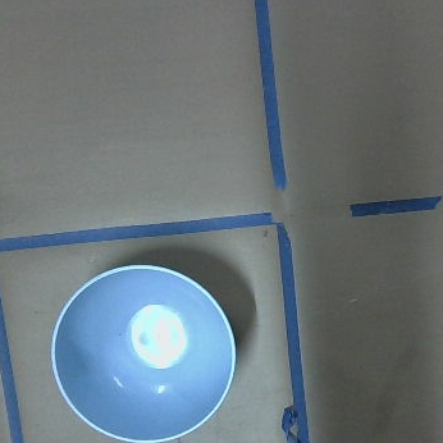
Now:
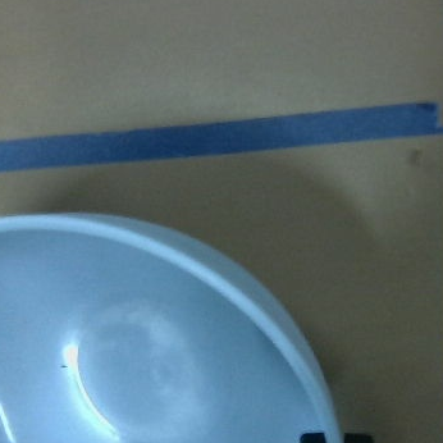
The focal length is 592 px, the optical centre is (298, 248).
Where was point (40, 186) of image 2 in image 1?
[111, 247]
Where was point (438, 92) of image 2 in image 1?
[271, 208]
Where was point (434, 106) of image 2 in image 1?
[270, 213]
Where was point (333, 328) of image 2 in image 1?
[235, 305]
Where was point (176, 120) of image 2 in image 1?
[170, 220]
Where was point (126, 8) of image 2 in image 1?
[152, 178]
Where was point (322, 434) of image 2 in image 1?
on the gripper
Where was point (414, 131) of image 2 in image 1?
[263, 223]
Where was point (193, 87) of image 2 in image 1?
[177, 207]
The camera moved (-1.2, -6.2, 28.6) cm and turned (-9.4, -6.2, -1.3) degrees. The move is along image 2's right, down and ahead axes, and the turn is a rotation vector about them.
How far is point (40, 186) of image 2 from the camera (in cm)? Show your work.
In image 1: (111, 247)
Lens distortion: small
Corrected for the turn = (111, 247) rotated by (9.4, 6.2, 1.3) degrees = (179, 147)
Parallax in x = 179 - 40 = 139 px
Pixels from centre = 179 - 298 = -119 px
Depth = (focal length × move right - pixels from centre × move ahead) / parallax = (592 × (-1.2) - (-119) × 28.6) / 139 = (-710.4 - (-3403.4)) / 139 = 2693 / 139 = 19.4 cm
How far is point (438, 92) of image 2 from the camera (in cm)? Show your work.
In image 1: (271, 208)
Lens distortion: small
Corrected for the turn = (271, 208) rotated by (9.4, 6.2, 1.3) degrees = (337, 108)
Parallax in x = 337 - 438 = -101 px
Pixels from centre = 337 - 298 = 39 px
Depth = (focal length × move right - pixels from centre × move ahead) / parallax = (592 × (-1.2) - 39 × 28.6) / (-101) = (-710.4 - 1115.4) / (-101) = -1825.8 / (-101) = 18.1 cm
